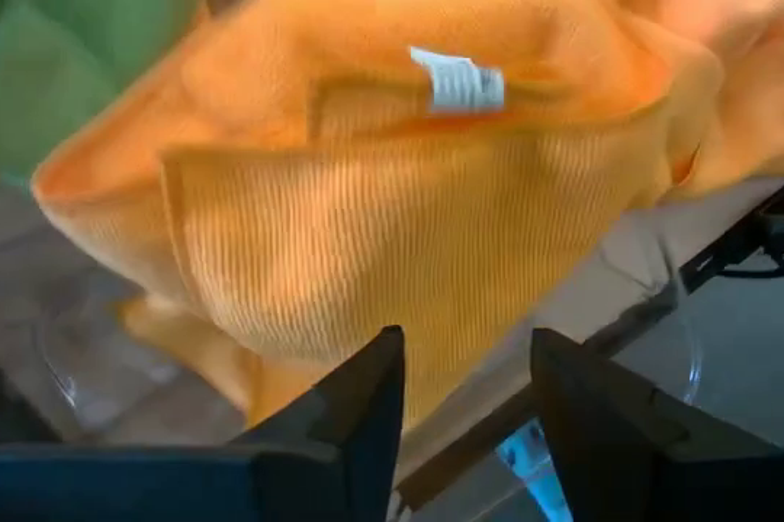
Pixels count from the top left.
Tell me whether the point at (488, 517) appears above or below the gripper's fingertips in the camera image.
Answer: Below.
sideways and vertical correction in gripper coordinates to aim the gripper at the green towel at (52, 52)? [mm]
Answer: 150 mm left; 71 mm up.
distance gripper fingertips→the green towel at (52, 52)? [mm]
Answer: 190 mm.
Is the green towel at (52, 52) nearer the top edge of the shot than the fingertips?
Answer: Yes.
